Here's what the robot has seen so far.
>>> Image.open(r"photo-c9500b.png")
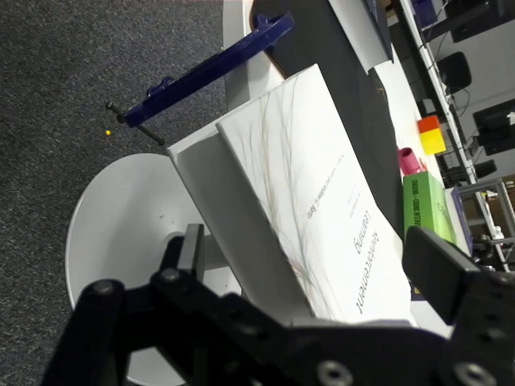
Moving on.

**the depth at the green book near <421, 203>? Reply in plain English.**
The green book near <421, 203> appears at a camera distance of 592 mm.

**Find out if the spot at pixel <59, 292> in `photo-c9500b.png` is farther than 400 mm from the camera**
yes

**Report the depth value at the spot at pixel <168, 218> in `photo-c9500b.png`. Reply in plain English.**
The photo places the spot at pixel <168, 218> in `photo-c9500b.png` at a depth of 1140 mm.

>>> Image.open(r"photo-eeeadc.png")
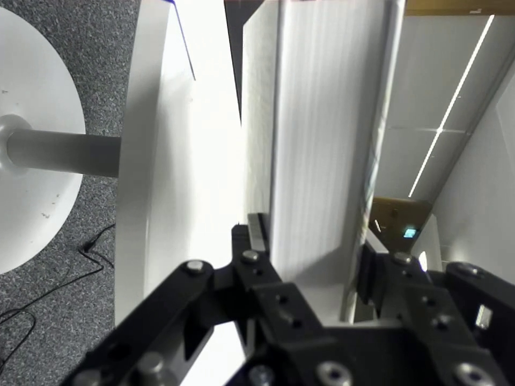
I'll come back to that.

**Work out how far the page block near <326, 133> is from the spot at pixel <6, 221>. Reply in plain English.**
As the crow flies, the page block near <326, 133> to the spot at pixel <6, 221> is 1064 mm.

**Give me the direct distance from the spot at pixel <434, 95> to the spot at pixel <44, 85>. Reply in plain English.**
The direct distance between the spot at pixel <434, 95> and the spot at pixel <44, 85> works out to 5201 mm.

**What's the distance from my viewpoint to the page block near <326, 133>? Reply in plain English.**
From the lens, the page block near <326, 133> is about 129 mm away.

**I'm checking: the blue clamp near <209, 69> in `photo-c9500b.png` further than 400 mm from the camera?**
no

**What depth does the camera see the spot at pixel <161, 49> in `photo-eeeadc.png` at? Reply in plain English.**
The spot at pixel <161, 49> in `photo-eeeadc.png` lies at roughly 222 mm from the camera.

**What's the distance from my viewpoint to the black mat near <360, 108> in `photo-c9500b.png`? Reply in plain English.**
Seen from the camera, the black mat near <360, 108> in `photo-c9500b.png` lies at a depth of 549 mm.

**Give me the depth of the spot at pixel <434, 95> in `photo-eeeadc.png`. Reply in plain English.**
Seen from the camera, the spot at pixel <434, 95> in `photo-eeeadc.png` lies at a depth of 5158 mm.

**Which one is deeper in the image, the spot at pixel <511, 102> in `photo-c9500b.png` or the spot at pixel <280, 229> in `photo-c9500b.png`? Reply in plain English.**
Of the spot at pixel <280, 229> in `photo-c9500b.png` and the spot at pixel <511, 102> in `photo-c9500b.png`, the one farther from the camera is the spot at pixel <511, 102> in `photo-c9500b.png`.

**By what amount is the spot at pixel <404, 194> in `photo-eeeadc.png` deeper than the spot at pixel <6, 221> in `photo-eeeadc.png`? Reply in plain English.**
Along the optical axis, the spot at pixel <404, 194> in `photo-eeeadc.png` is offset behind the spot at pixel <6, 221> in `photo-eeeadc.png` by 5466 mm.

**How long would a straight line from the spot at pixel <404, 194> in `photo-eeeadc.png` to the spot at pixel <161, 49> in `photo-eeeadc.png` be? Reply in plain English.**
Going straight from the spot at pixel <404, 194> in `photo-eeeadc.png` to the spot at pixel <161, 49> in `photo-eeeadc.png` covers 6669 mm.

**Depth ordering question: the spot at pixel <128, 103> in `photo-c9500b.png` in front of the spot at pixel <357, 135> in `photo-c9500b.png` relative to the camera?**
no

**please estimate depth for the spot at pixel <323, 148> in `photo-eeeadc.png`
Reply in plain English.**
The camera is separated from the spot at pixel <323, 148> in `photo-eeeadc.png` by 131 mm.

